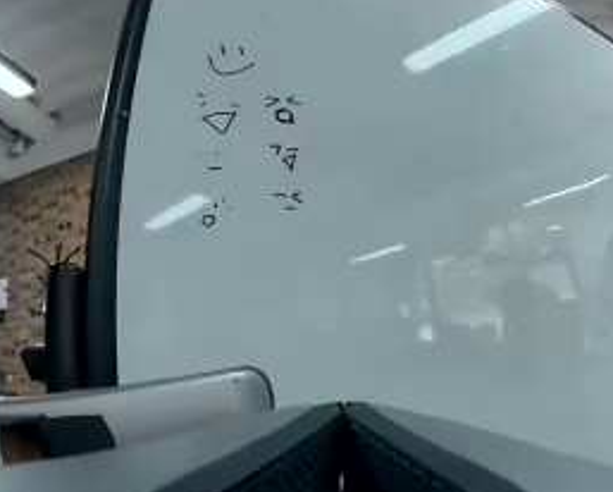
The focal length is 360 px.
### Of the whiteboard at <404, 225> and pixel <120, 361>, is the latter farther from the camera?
no

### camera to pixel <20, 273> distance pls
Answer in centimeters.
~200.2 centimeters

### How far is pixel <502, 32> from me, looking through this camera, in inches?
~17.6 inches

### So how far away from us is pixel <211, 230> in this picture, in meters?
~0.247 meters

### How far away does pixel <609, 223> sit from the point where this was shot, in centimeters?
~41.0 centimeters

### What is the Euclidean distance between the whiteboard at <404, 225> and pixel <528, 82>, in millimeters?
~343 millimeters

